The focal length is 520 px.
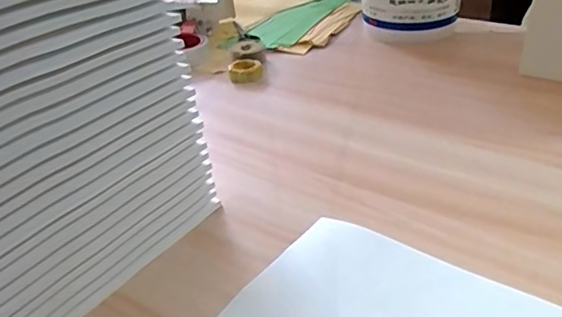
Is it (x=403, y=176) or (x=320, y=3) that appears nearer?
(x=403, y=176)

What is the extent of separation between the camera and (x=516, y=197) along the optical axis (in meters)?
0.648

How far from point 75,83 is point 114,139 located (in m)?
0.072

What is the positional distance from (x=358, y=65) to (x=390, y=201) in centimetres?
43.9

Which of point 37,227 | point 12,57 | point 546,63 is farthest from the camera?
point 546,63

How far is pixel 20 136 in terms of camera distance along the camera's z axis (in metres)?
0.464

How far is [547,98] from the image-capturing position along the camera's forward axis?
84.0 centimetres

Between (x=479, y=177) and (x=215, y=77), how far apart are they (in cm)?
57.1

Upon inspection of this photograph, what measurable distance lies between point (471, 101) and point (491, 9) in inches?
80.17

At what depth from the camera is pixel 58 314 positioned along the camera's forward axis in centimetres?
53.1

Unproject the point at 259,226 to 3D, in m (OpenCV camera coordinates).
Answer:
(-0.026, 0.084, 0.642)

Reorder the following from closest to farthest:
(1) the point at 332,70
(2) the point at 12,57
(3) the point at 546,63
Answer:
(2) the point at 12,57
(3) the point at 546,63
(1) the point at 332,70

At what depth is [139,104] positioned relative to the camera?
0.557m

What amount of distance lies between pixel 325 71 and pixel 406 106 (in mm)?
225

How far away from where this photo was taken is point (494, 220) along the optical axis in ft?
2.045

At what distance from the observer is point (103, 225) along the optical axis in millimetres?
553

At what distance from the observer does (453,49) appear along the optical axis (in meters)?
1.043

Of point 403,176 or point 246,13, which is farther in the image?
point 246,13

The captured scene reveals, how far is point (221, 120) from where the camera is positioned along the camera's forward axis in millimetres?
890

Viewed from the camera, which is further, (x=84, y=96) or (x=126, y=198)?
(x=126, y=198)

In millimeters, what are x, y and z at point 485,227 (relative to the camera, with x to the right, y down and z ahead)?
(248, 83, 616)

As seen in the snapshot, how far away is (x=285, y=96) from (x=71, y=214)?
0.509 metres

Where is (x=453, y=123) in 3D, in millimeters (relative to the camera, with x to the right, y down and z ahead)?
(272, -55, 802)
